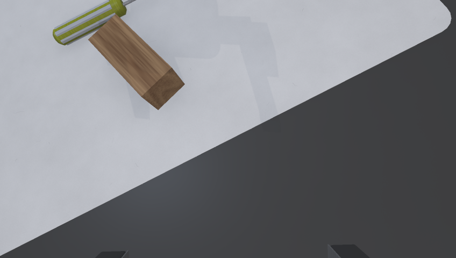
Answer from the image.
up-down alignment to the screwdriver, tool frame (cm):
16.5 up
move to the block in tool frame (cm):
7.6 left, 11.5 up and 10.9 forward
depth at the spot at pixel (x=184, y=3) (cm):
28.5
gripper-frame in-plane end effector move to the spot at pixel (x=184, y=3) (cm):
4.3 left and 18.5 up
